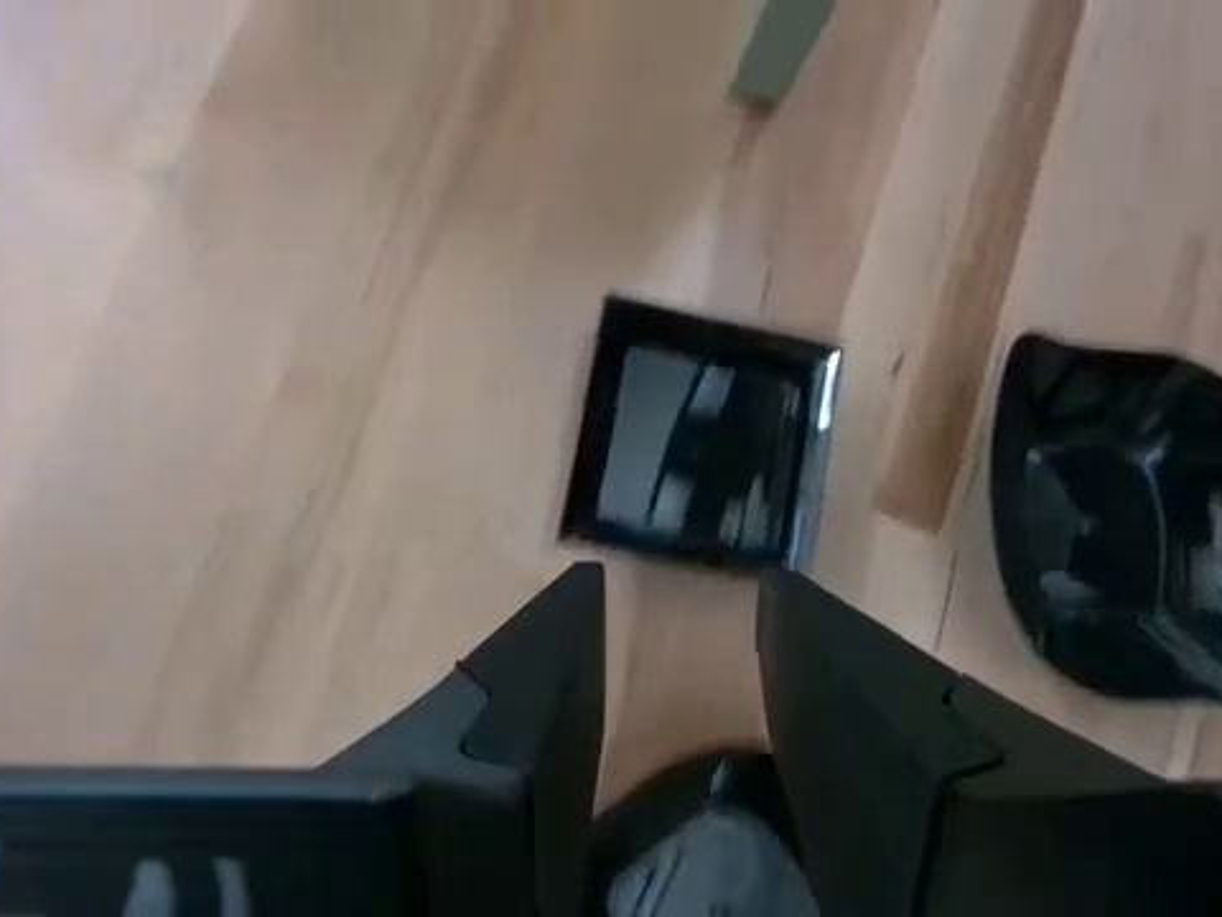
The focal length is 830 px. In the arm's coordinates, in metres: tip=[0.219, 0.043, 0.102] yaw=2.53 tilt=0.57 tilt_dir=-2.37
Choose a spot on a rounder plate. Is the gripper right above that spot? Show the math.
Rounder plate: pixel (1149, 546)
Where the gripper would land: (614, 626)
Gap right in the image ≈ 0.141 m
Gap up in the image ≈ 0.020 m
Image right, in the arm's axes = (cos(yaw), sin(yaw)) = (cos(2.53), sin(2.53)) = (-0.819, 0.574)
Image up, in the arm's axes = (-sin(yaw), cos(yaw)) = (-0.574, -0.819)
Move = gap right · image right + gap up · image up = 0.141 · (-0.819, 0.574) + 0.020 · (-0.574, -0.819) = (-0.127, 0.065) m
Goal = tip + move = (0.219, 0.043) + (-0.127, 0.065) = (0.092, 0.108) m
Distance to move = √((-0.127)² + 0.065²) = 0.143 m
Lined up (within 0.02 m)? 0.143 ≥ 0.02, so no
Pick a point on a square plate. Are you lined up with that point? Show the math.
Square plate: pixel (698, 464)
Where the gripper would land: (614, 626)
Gap right in the image ≈ 0.021 m
Gap up in the image ≈ 0.040 m
Image right, in the arm's axes = (cos(yaw), sin(yaw)) = (cos(2.53), sin(2.53)) = (-0.819, 0.574)
Image up, in the arm's axes = (-sin(yaw), cos(yaw)) = (-0.574, -0.819)
Move = gap right · image right + gap up · image up = 0.021 · (-0.819, 0.574) + 0.040 · (-0.574, -0.819) = (-0.040, -0.021) m
Goal = tip + move = (0.219, 0.043) + (-0.040, -0.021) = (0.179, 0.022) m
Distance to move = √((-0.040)² + (-0.021)²) = 0.045 m
Lined up (within 0.02 m)? 0.045 ≥ 0.02, so no
